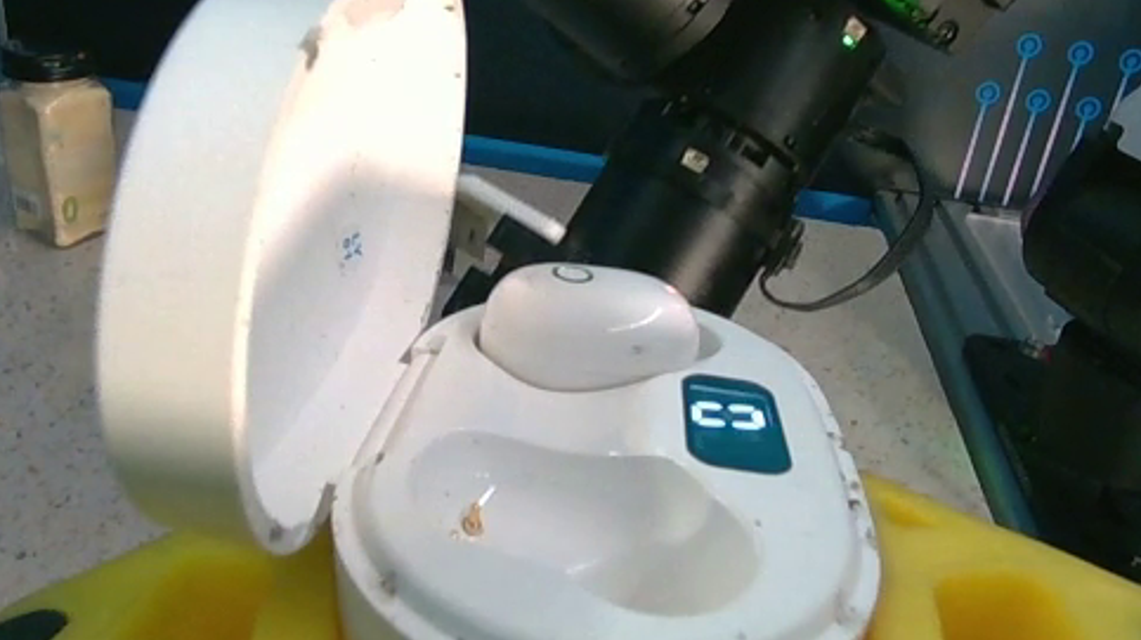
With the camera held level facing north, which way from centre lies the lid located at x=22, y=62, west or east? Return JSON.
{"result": "west"}

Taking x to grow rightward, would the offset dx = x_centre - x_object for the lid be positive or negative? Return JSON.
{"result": "positive"}

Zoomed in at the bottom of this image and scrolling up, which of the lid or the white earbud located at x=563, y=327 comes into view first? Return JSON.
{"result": "the white earbud"}

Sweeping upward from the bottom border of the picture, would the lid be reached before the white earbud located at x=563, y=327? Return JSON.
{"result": "no"}

